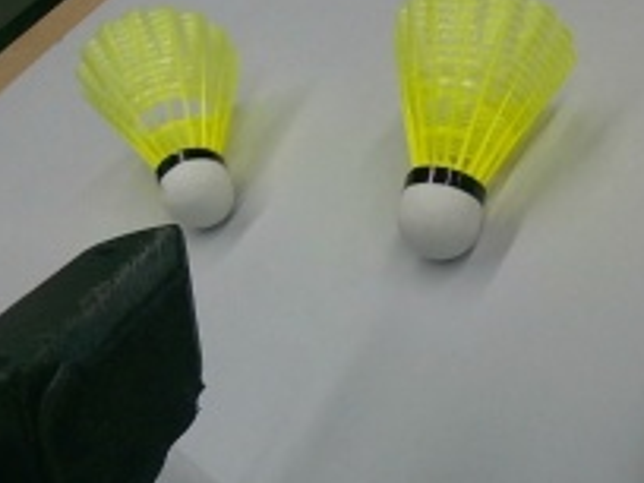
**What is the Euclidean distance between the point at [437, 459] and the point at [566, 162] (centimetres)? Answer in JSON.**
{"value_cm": 11.3}

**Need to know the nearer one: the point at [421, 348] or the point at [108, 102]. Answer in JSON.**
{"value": "point at [421, 348]"}

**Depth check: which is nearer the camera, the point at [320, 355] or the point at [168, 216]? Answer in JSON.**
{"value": "point at [320, 355]"}

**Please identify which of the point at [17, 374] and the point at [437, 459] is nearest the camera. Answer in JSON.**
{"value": "point at [17, 374]"}

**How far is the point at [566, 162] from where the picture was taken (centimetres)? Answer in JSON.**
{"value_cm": 22.7}

